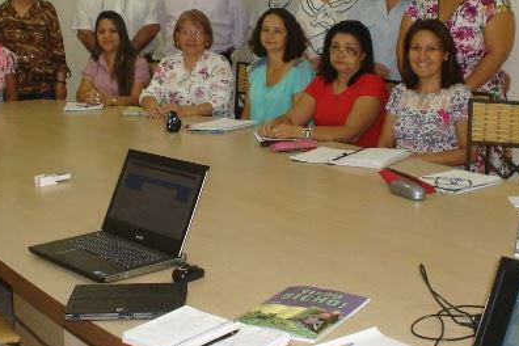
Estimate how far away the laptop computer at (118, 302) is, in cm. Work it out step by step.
Edges: (66, 303), (186, 301)
Real size ≈ 25.9 cm
Size in pixels = √((186 - 66)² + (303 - 301)²) = 120 px
Focal length ≈ 950 px
Distance = focal length × real size / size in pixels = 950 × 25.9 / 120 = 205.0 cm
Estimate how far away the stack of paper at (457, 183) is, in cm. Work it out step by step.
Edges: (421, 180), (503, 180)
Real size ≈ 25.9 cm
Size in pixels = 503 - 421 = 82 px
Distance = focal length × real size / size in pixels = 950 × 25.9 / 82 = 300.1 cm
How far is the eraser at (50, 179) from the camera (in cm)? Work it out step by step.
Edges: (34, 181), (71, 177)
Real size ≈ 12.8 cm
Size in pixels = √((71 - 34)² + (181 - 177)²) = 37 px
Distance = focal length × real size / size in pixels = 950 × 12.8 / 37 = 328.6 cm
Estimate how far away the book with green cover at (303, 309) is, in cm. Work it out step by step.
Edges: (238, 321), (369, 299)
Real size ≈ 27.1 cm
Size in pixels = √((369 - 238)² + (321 - 299)²) = 133 px
Distance = focal length × real size / size in pixels = 950 × 27.1 / 133 = 193.6 cm
